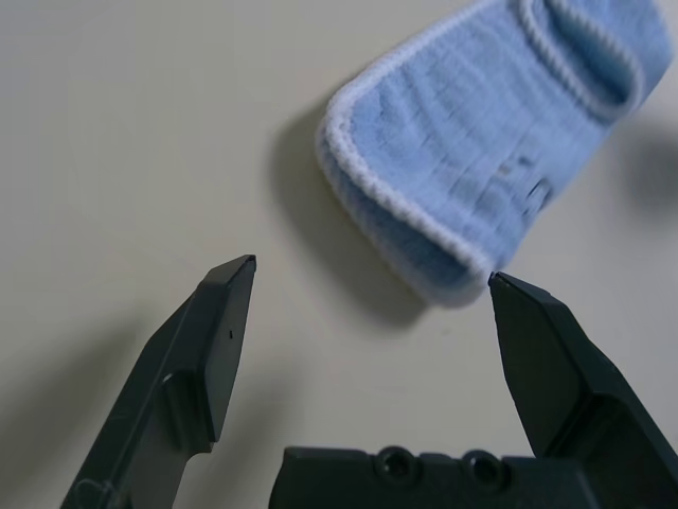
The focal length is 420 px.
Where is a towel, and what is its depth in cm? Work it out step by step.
Position in the image: (446, 147)
Edge pixels: (415, 37), (570, 180)
Apparent size = sqrt((570 - 415)^2 + (180 - 37)^2) = 211 px
Real size: about 10.8 cm
Depth = focal length * real size / apparent size = 420 * 10.8 / 211 = 21.5 cm
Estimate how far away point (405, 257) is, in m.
0.169
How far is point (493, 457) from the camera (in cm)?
6.1
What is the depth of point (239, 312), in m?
0.107
